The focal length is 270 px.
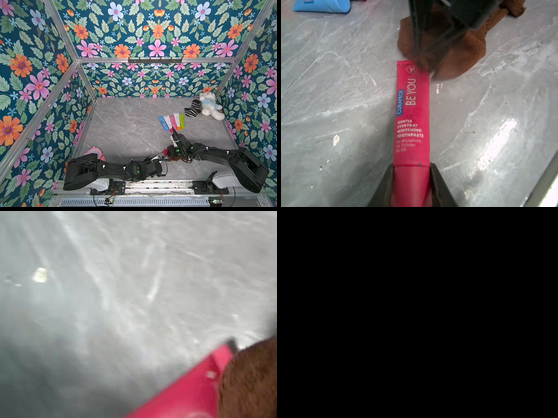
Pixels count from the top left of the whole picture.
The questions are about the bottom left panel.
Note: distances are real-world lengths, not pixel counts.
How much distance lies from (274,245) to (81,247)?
0.11 m

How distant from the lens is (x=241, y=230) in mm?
92

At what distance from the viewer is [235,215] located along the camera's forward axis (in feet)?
0.30

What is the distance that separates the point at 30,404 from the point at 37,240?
0.329 feet

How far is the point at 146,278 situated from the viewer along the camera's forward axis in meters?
0.13

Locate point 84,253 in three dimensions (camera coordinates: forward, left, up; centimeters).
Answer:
(16.0, 2.6, 3.1)

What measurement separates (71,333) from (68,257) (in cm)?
4.0

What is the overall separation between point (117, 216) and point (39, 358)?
10.6 centimetres

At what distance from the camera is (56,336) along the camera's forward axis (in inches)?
7.40

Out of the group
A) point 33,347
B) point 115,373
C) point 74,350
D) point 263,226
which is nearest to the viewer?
point 263,226

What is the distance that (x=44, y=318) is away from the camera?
19.4 cm

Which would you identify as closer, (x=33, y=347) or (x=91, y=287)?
(x=91, y=287)

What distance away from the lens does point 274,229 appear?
0.272 feet

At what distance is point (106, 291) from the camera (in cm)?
15.1

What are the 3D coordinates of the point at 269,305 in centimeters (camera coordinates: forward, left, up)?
(8.8, -4.6, 0.2)

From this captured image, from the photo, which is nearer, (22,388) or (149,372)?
(149,372)

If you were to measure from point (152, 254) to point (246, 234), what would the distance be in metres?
0.05

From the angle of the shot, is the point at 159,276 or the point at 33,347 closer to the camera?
the point at 159,276

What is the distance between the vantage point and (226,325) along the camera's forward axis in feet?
0.34

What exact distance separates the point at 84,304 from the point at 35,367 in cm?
6.5

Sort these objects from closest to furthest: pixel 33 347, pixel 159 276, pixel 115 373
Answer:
1. pixel 159 276
2. pixel 115 373
3. pixel 33 347

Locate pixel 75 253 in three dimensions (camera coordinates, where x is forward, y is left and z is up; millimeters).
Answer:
(165, 30, 31)

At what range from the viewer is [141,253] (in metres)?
0.13
